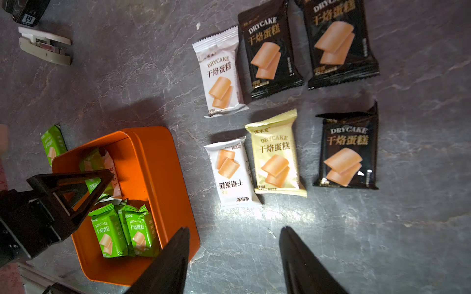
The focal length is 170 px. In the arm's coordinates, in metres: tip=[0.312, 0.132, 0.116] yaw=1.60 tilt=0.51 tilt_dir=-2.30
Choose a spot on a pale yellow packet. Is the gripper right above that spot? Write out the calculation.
Pale yellow packet: at (273, 146)
Where the gripper would land: (265, 183)
Error right in the image ≈ 0.007 m
Error up in the image ≈ 0.039 m
Image right, in the arm's axes = (cos(yaw), sin(yaw)) = (cos(1.60), sin(1.60)) = (-0.029, 1.000)
Image up, in the arm's axes = (-sin(yaw), cos(yaw)) = (-1.000, -0.029)
Move = error right × image right + error up × image up = 0.007 × (-0.029, 1.000) + 0.039 × (-1.000, -0.029) = (-0.039, 0.006) m
New position = tip + move = (0.312, 0.132) + (-0.039, 0.006) = (0.273, 0.138) m
Distance to move = √((-0.039)² + 0.006²) = 0.039 m
Lined up (within 0.02 m)? 0.039 ≥ 0.02, so no
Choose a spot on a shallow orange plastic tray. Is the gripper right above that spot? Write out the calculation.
Shallow orange plastic tray: at (141, 148)
Where the gripper would land: (265, 183)
Error right in the image ≈ -0.136 m
Error up in the image ≈ 0.034 m
Image right, in the arm's axes = (cos(yaw), sin(yaw)) = (cos(1.60), sin(1.60)) = (-0.029, 1.000)
Image up, in the arm's axes = (-sin(yaw), cos(yaw)) = (-1.000, -0.029)
Move = error right × image right + error up × image up = -0.136 × (-0.029, 1.000) + 0.034 × (-1.000, -0.029) = (-0.030, -0.137) m
New position = tip + move = (0.312, 0.132) + (-0.030, -0.137) = (0.282, -0.005) m
Distance to move = √((-0.030)² + (-0.137)²) = 0.140 m
Lined up (within 0.02 m)? 0.140 ≥ 0.02, so no
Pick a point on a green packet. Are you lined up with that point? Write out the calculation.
Green packet: at (105, 219)
Where the gripper would land: (265, 183)
Error right in the image ≈ -0.253 m
Error up in the image ≈ -0.085 m
Image right, in the arm's axes = (cos(yaw), sin(yaw)) = (cos(1.60), sin(1.60)) = (-0.029, 1.000)
Image up, in the arm's axes = (-sin(yaw), cos(yaw)) = (-1.000, -0.029)
Move = error right × image right + error up × image up = -0.253 × (-0.029, 1.000) + (-0.085) × (-1.000, -0.029) = (0.092, -0.251) m
New position = tip + move = (0.312, 0.132) + (0.092, -0.251) = (0.404, -0.119) m
Distance to move = √(0.092² + (-0.251)²) = 0.267 m
Lined up (within 0.02 m)? 0.267 ≥ 0.02, so no
